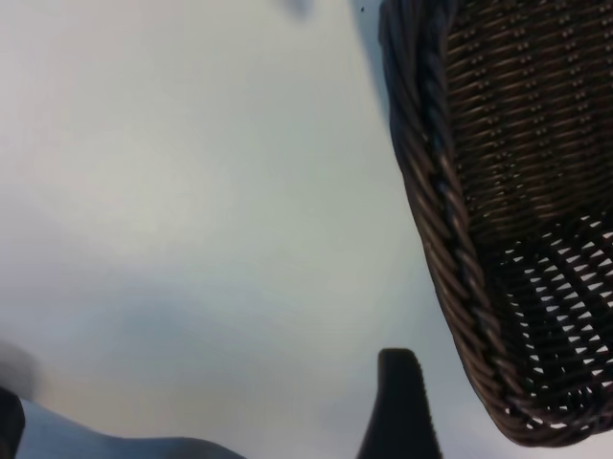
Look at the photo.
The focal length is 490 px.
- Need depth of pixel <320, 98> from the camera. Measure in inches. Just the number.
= 8
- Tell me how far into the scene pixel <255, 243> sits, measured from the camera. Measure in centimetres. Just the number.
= 22
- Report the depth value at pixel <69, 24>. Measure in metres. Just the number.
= 0.18
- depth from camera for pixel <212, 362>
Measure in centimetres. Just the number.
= 24
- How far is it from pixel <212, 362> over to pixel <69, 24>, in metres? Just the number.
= 0.16
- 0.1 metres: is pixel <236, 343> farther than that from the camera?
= yes
